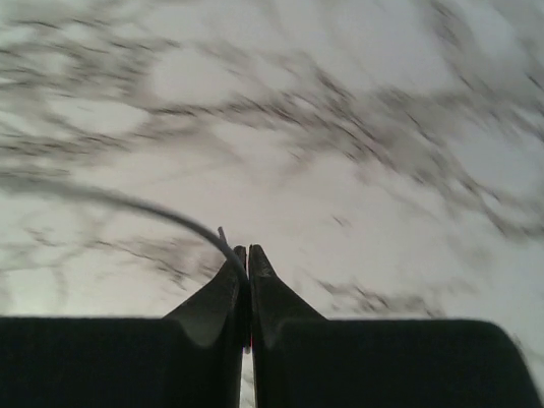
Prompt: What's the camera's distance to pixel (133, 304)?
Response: ~0.297 meters

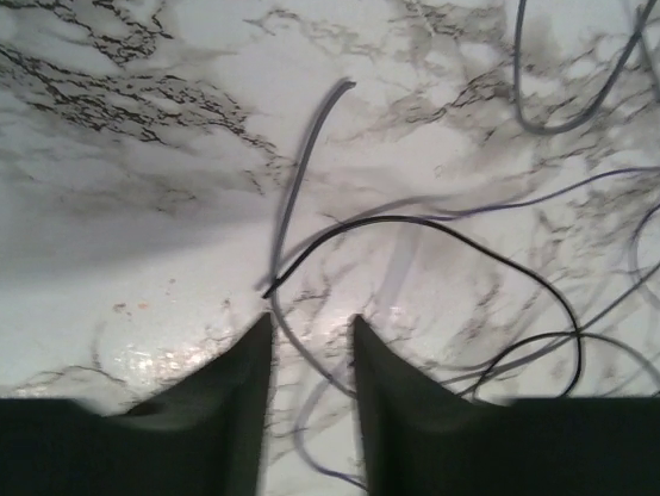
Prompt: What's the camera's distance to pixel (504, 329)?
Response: ~0.263 meters

